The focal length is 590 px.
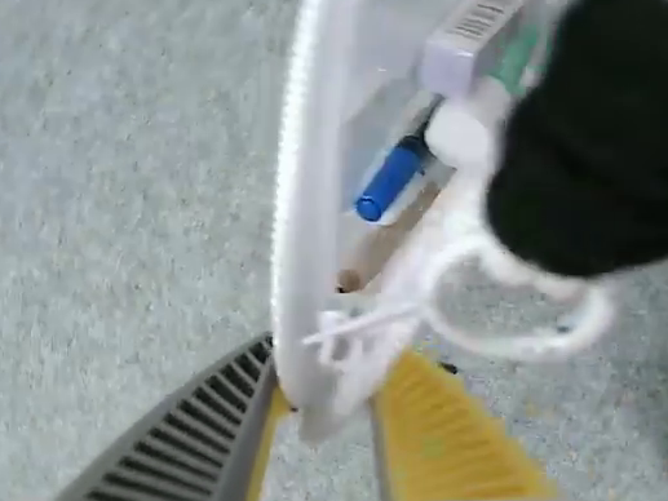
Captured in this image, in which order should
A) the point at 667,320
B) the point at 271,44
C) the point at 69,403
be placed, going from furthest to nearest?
1. the point at 69,403
2. the point at 271,44
3. the point at 667,320

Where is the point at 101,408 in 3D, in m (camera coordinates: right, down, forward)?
(-0.153, 0.104, 0.386)

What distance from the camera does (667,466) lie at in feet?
0.84

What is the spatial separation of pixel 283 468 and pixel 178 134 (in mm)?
202

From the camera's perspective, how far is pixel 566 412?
0.888 ft

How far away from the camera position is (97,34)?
1.201ft

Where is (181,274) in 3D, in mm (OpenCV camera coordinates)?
(-92, 14, 353)

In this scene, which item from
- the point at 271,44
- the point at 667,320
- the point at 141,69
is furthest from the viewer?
the point at 141,69

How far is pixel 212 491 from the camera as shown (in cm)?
8.4

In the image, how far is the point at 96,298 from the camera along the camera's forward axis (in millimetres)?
382

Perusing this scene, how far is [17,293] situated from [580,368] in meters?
0.36

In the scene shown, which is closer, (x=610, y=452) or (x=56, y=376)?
(x=610, y=452)

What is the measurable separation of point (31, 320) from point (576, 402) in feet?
1.14

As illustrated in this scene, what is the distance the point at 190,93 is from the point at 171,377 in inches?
6.77

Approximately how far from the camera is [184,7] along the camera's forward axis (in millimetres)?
339

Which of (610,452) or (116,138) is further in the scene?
(116,138)

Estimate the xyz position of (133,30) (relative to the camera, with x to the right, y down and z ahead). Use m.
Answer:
(-0.121, -0.134, 0.355)

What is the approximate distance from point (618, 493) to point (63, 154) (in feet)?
1.21

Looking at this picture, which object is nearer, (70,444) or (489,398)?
(489,398)

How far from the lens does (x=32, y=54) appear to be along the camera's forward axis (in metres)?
0.39

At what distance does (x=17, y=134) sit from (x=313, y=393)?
0.37 meters

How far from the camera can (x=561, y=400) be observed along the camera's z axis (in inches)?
10.67

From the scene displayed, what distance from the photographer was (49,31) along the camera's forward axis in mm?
381
